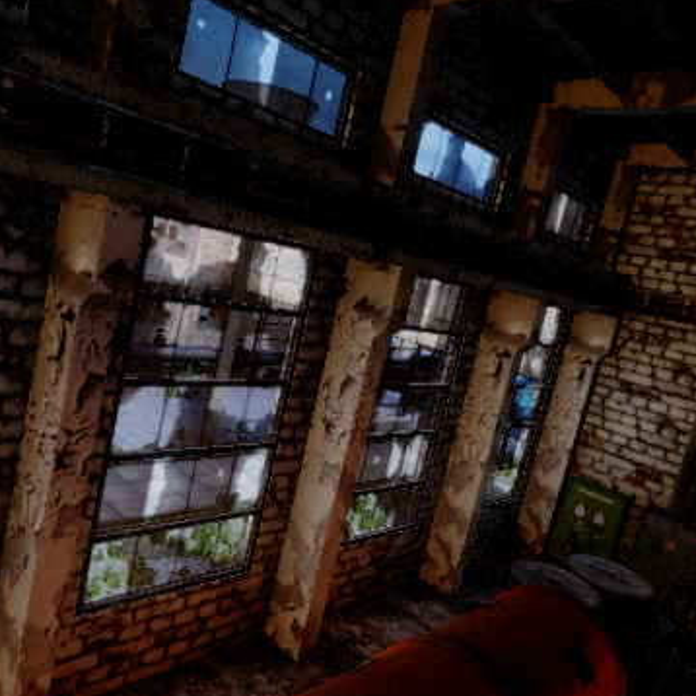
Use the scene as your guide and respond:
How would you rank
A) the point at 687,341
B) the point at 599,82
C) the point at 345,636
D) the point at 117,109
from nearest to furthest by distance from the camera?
the point at 117,109
the point at 345,636
the point at 599,82
the point at 687,341

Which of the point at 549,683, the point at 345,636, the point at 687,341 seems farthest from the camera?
the point at 687,341

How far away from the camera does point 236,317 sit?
63.3 feet

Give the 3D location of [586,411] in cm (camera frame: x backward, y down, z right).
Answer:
(-1625, 157, 589)

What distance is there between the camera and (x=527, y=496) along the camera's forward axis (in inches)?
662

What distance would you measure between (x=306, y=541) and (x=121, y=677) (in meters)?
3.19

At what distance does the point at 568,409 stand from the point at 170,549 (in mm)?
10221

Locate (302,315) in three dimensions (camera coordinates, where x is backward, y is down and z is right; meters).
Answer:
(-9.15, -0.48, -0.71)

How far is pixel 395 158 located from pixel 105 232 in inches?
191

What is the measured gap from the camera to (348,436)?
936cm

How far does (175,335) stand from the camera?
99.5ft

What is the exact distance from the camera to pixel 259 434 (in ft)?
74.7

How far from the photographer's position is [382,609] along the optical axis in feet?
39.6

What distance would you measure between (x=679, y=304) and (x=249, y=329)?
23070mm

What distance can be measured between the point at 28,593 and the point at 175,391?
1898 cm

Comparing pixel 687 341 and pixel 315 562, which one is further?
pixel 687 341

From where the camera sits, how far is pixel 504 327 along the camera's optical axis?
41.9 ft

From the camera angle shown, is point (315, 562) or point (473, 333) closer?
point (315, 562)

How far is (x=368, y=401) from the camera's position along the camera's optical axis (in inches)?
373

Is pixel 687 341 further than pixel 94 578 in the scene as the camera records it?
Yes

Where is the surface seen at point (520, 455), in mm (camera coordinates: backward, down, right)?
(-16568, 2773, 4353)

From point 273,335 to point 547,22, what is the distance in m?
27.6

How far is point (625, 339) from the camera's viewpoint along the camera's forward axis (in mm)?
15869
